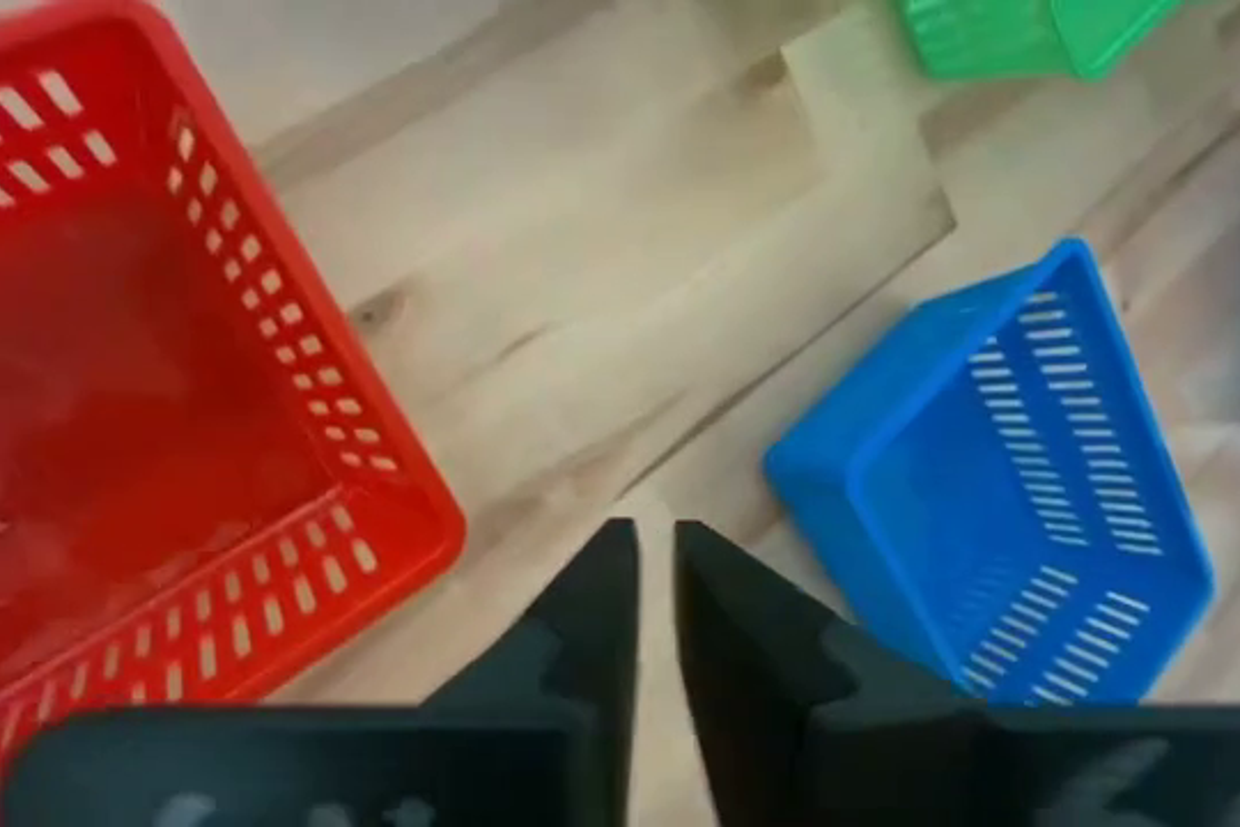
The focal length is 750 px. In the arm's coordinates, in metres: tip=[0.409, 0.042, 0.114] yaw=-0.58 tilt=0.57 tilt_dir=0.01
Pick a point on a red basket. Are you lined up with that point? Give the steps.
Red basket: at (79, 414)
Where the gripper would land: (445, 475)
Error right in the picture ≈ -0.085 m
Error up in the picture ≈ 0.018 m
Picture right, in the arm's axes = (cos(yaw), sin(yaw)) = (cos(-0.58), sin(-0.58)) = (0.836, -0.548)
Picture up, in the arm's axes = (-sin(yaw), cos(yaw)) = (0.548, 0.836)
Move = error right × picture right + error up × picture up = -0.085 × (0.836, -0.548) + 0.018 × (0.548, 0.836) = (-0.061, 0.062) m
Goal = tip + move = (0.409, 0.042) + (-0.061, 0.062) = (0.348, 0.104) m
Length of the move = √((-0.061)² + 0.062²) = 0.087 m
Lined up (within 0.02 m)? 0.087 ≥ 0.02, so no
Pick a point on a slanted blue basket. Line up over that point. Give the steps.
Slanted blue basket: at (1020, 495)
Where the gripper would land: (445, 475)
Error right in the picture ≈ 0.236 m
Error up in the picture ≈ -0.020 m
Picture right, in the arm's axes = (cos(yaw), sin(yaw)) = (cos(-0.58), sin(-0.58)) = (0.836, -0.548)
Picture up, in the arm's axes = (-sin(yaw), cos(yaw)) = (0.548, 0.836)
Move = error right × picture right + error up × picture up = 0.236 × (0.836, -0.548) + (-0.020) × (0.548, 0.836) = (0.186, -0.146) m
Goal = tip + move = (0.409, 0.042) + (0.186, -0.146) = (0.595, -0.104) m
Length of the move = √(0.186² + (-0.146)²) = 0.236 m
Lined up already (within 0.02 m)? 0.236 ≥ 0.02, so no
